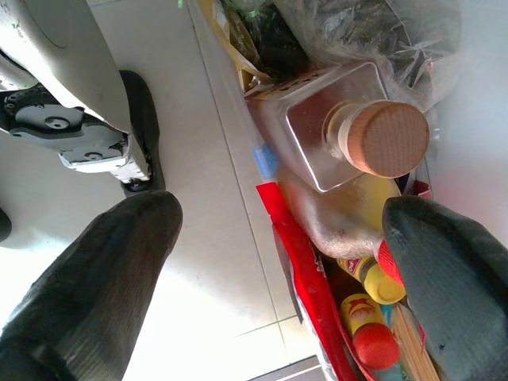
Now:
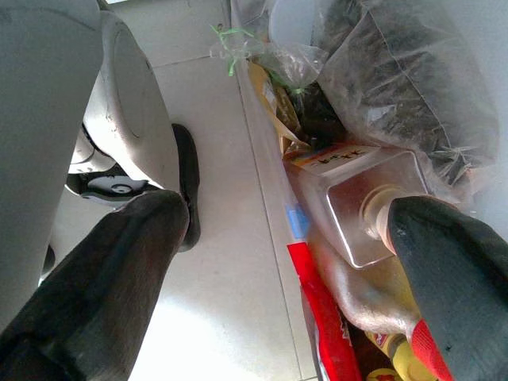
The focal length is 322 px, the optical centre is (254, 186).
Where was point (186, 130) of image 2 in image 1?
[140, 77]
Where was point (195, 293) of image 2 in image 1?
hidden
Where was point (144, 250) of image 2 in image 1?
on the gripper
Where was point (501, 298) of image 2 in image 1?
on the gripper
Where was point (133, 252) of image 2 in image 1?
on the gripper
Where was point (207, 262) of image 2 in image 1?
hidden
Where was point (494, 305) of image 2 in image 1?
on the gripper
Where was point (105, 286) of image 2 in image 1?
on the gripper
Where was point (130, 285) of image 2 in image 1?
on the gripper
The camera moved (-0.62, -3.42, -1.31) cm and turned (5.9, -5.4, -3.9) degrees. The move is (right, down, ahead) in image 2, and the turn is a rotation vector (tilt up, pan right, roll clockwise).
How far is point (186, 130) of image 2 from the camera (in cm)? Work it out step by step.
In image 1: (140, 77)
Lens distortion: small
Corrected for the turn = (140, 77) rotated by (-5.9, 5.4, 3.9) degrees = (182, 109)
Shift in y = 109 − 130 = -21 px
Pixels from centre = 109 − 186 = -77 px
Depth = (focal length × move down − pixels from centre × move ahead) / shift = (322 × (-3.42) − (-77) × (-1.31)) / (-21) = (-1101.24 − 100.87) / (-21) = -1202.11 / (-21) = 57.2 cm
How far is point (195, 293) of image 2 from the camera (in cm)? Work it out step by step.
In image 1: hidden, so can't triangulate
Depth by eye ≈ 58.5 cm
